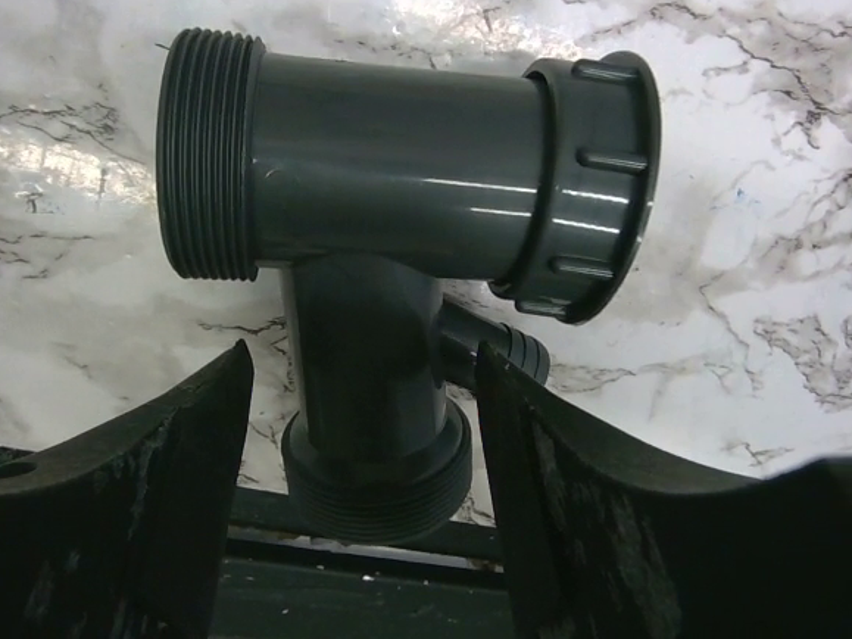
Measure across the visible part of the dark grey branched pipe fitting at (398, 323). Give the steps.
Physical size: about 11.9 cm
Opposite edges: (386, 541), (412, 69)
Apparent size = sqrt((412 - 386)^2 + (541 - 69)^2) = 473 px
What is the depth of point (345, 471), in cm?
15.1
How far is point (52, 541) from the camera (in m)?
0.062
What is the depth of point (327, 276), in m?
0.131
